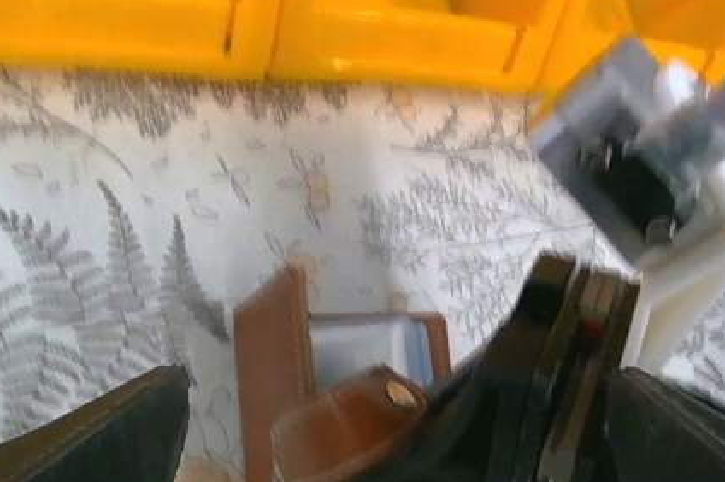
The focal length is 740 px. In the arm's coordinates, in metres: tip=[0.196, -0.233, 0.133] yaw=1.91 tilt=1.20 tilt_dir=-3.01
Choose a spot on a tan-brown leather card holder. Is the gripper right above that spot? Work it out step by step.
Tan-brown leather card holder: pixel (318, 438)
Where the gripper would land: (232, 430)
Error right in the picture ≈ 0.003 m
Error up in the picture ≈ -0.007 m
Picture right, in the arm's axes = (cos(yaw), sin(yaw)) = (cos(1.91), sin(1.91)) = (-0.333, 0.943)
Picture up, in the arm's axes = (-sin(yaw), cos(yaw)) = (-0.943, -0.333)
Move = error right * picture right + error up * picture up = 0.003 * (-0.333, 0.943) + (-0.007) * (-0.943, -0.333) = (0.006, 0.005) m
New position = tip + move = (0.196, -0.233) + (0.006, 0.005) = (0.202, -0.228) m
Length of the move = sqrt(0.006^2 + 0.005^2) = 0.008 m
Lined up (within 0.02 m)? 0.008 < 0.02, so yes
